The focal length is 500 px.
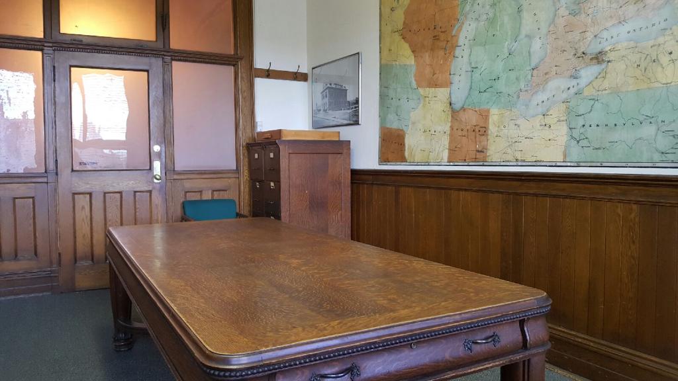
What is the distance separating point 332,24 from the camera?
4.86 metres

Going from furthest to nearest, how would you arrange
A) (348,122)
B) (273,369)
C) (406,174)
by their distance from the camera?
(348,122)
(406,174)
(273,369)

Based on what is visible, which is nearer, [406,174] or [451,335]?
[451,335]

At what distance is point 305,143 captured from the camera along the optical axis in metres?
4.32

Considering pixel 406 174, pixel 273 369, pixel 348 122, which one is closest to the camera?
pixel 273 369

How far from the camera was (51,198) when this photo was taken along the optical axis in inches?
171

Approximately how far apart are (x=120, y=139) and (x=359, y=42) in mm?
2340

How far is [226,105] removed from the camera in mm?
5000

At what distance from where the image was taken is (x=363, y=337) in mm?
1083

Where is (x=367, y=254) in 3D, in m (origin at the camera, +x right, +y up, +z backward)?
(0.11, -0.25, -1.91)

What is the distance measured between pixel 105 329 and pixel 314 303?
2679 mm

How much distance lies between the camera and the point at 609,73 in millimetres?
2529

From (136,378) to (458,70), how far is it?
2.71 meters

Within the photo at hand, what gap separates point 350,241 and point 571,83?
5.01 feet

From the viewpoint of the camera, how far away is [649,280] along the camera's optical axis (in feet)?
7.86

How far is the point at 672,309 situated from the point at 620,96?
40.9 inches

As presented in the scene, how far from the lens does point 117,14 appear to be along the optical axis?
4.52 metres

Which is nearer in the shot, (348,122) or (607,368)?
(607,368)

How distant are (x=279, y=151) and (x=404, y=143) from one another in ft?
3.48

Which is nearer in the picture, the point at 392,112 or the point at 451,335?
the point at 451,335

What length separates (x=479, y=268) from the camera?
3309mm

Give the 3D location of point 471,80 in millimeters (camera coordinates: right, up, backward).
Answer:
(877, 729, -3312)

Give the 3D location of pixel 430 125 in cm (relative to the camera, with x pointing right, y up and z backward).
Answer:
(67, 48, -369)
